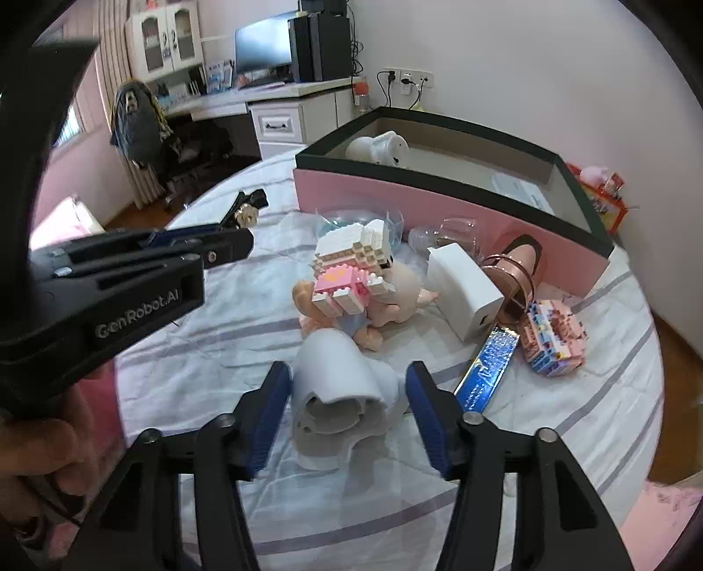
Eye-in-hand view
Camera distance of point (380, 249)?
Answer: Maybe 12.8cm.
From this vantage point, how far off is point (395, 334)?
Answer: 16.0cm, roughly.
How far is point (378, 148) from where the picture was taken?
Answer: That's 23.6cm.
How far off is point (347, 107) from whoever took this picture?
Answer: Its depth is about 109.1cm.
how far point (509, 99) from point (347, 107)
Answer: About 79.1cm apart.
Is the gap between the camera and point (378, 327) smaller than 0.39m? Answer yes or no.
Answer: yes
